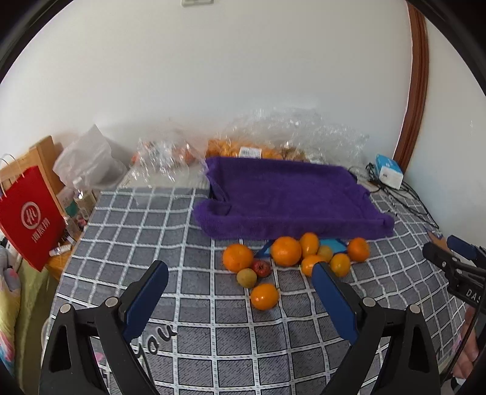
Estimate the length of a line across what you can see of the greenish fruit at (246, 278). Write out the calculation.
Real span: about 2.4 cm
Opposite edges: (240, 285), (254, 271)
Apparent span = sqrt((254 - 240)^2 + (285 - 271)^2) = 20 px
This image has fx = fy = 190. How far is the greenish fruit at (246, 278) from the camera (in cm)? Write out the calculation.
Depth = focal length * real span / apparent span = 190 * 2.4 / 20 = 22.8 cm
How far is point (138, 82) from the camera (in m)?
0.404
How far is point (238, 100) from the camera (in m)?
0.471
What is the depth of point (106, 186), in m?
0.457
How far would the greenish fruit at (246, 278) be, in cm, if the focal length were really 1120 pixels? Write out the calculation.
Depth = focal length * real span / apparent span = 1120 * 2.4 / 20 = 134.4 cm
